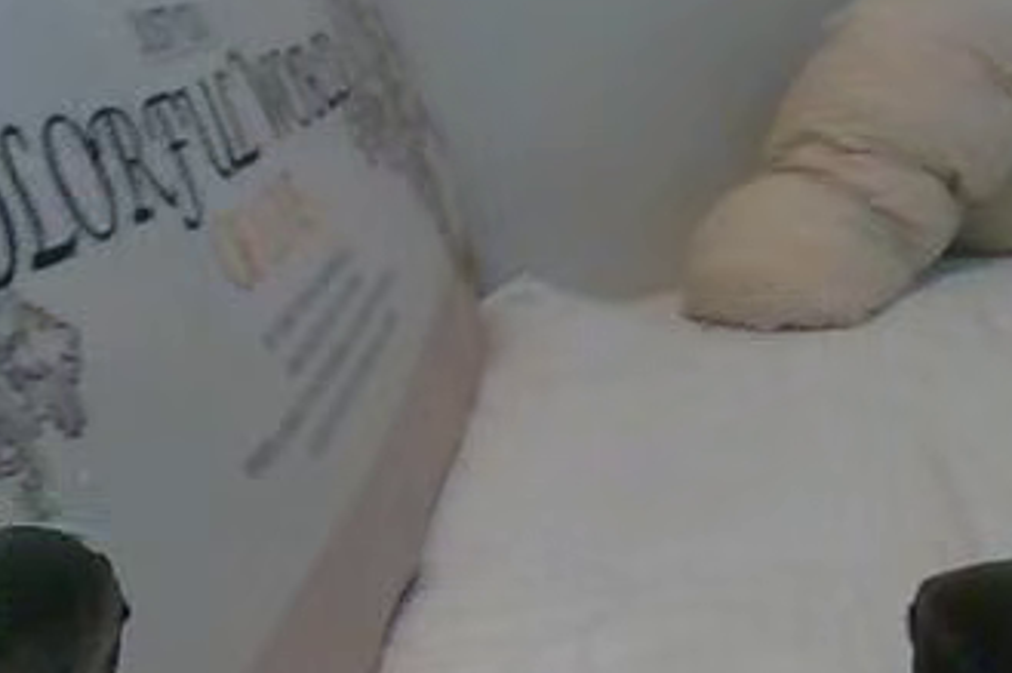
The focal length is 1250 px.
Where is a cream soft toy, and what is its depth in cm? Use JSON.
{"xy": [942, 121], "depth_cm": 101.3}
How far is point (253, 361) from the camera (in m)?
0.627
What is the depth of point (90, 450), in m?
0.461
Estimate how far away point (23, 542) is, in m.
0.096
